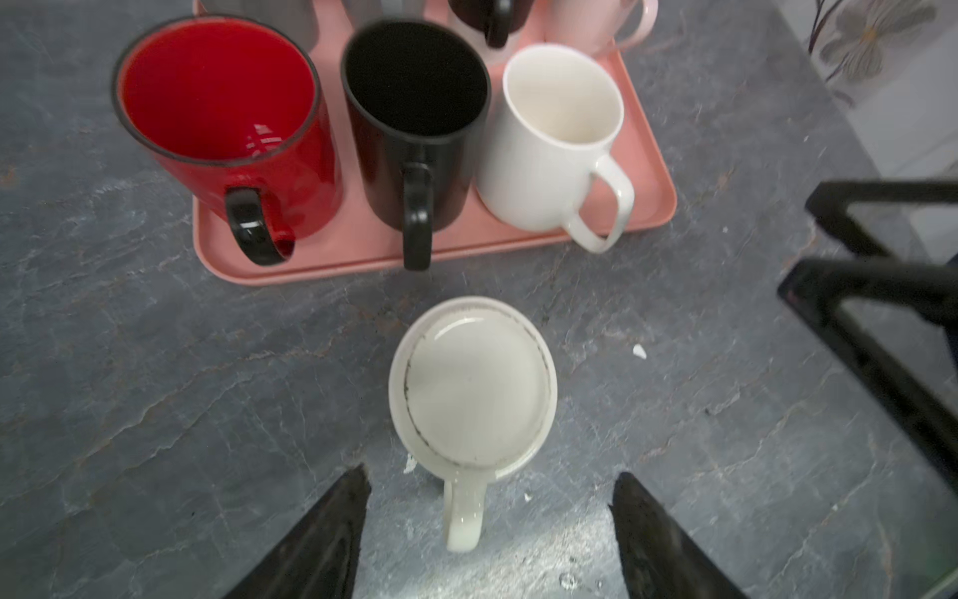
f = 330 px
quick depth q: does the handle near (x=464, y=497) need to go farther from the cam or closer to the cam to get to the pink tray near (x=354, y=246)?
farther
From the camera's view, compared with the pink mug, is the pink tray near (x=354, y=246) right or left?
left
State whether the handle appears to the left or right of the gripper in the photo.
left
